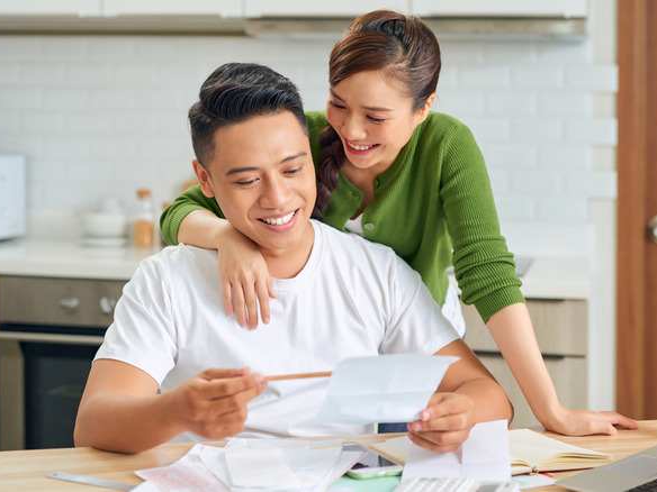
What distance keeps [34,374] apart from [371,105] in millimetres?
1786

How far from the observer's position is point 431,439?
1.20 metres

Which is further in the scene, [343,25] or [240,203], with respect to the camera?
[343,25]

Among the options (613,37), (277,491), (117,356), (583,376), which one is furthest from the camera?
(613,37)

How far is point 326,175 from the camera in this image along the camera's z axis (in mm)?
1709

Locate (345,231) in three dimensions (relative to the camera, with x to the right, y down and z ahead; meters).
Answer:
(0.04, -0.03, 1.80)

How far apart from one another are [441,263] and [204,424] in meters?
0.86

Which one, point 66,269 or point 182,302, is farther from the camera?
point 66,269

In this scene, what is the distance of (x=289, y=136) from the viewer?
4.74 ft

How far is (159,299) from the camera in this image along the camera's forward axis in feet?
4.83

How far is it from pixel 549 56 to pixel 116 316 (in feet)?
6.59

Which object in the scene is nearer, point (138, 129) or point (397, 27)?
point (397, 27)

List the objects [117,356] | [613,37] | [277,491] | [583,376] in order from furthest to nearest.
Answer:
[613,37] → [583,376] → [117,356] → [277,491]

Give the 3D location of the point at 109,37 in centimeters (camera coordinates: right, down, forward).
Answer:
(-80, -77, 326)

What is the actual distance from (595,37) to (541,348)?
113 centimetres

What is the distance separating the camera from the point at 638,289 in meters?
2.98

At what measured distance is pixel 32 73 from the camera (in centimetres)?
333

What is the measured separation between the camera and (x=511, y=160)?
3003mm

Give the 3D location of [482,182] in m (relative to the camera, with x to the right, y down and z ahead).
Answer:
(0.29, -0.12, 1.65)

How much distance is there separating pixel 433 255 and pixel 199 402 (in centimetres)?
80

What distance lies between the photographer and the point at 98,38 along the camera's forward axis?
327cm

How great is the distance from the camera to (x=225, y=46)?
3.18 meters

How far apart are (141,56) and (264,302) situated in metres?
2.05
